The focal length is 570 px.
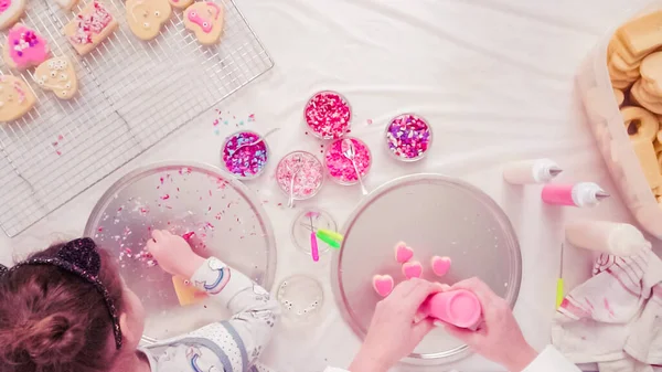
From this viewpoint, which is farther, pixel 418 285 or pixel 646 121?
pixel 646 121

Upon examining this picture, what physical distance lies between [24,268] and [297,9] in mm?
742

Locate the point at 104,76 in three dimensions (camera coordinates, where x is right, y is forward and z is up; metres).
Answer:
(-0.47, 1.17, 0.23)

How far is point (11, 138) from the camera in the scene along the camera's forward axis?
1151 millimetres

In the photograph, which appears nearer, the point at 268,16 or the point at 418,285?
the point at 418,285

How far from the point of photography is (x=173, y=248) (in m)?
1.13

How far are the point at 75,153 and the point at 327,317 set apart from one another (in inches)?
24.3

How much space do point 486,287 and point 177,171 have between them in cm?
65

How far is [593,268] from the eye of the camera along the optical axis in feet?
3.98

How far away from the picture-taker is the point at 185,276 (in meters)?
1.13

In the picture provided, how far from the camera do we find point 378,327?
3.17 ft

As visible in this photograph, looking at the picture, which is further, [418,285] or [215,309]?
[215,309]

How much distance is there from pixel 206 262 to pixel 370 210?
35 cm

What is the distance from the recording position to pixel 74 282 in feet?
2.60

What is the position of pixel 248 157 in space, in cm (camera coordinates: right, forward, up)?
(-17, 117, 6)

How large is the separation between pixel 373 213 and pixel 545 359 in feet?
1.40

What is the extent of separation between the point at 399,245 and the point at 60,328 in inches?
25.7

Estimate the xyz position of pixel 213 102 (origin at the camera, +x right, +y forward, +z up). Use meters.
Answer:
(-0.25, 1.19, 0.18)

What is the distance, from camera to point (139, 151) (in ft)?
3.85

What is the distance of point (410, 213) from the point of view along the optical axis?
3.86 ft

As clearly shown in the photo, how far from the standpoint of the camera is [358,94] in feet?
3.98
